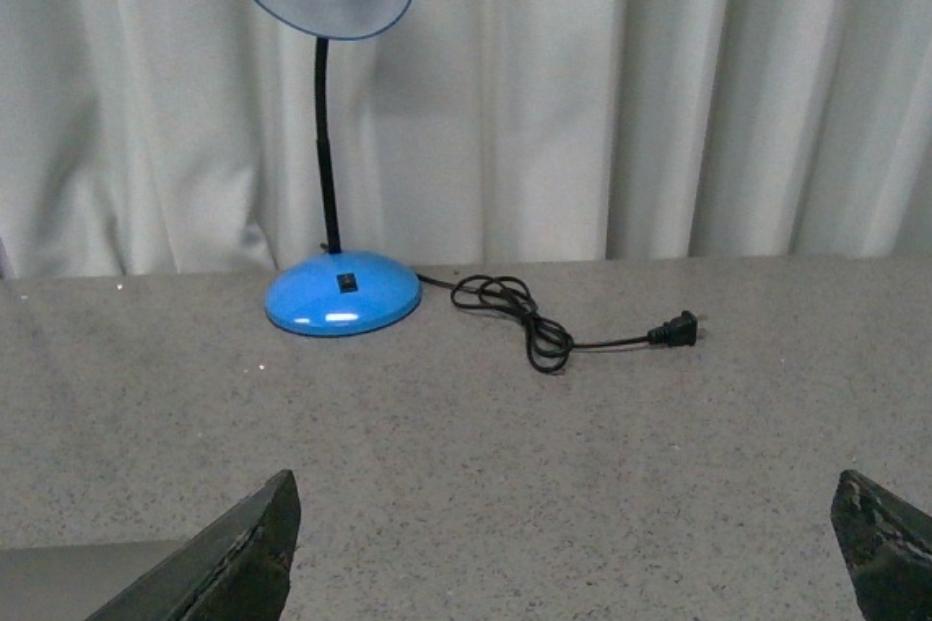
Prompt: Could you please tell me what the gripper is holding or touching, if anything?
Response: The gripper does not appear to be holding anything, as its jaws are open and apart.

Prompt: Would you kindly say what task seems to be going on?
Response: The robot may be about to handle the blue desk lamp or its black power cord, though the exact task isn't clear.

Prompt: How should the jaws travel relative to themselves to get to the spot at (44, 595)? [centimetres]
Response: left: 23.0 / down: 19.4 / forward: 13.1

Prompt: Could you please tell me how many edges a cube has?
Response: A cube has twelve edges.

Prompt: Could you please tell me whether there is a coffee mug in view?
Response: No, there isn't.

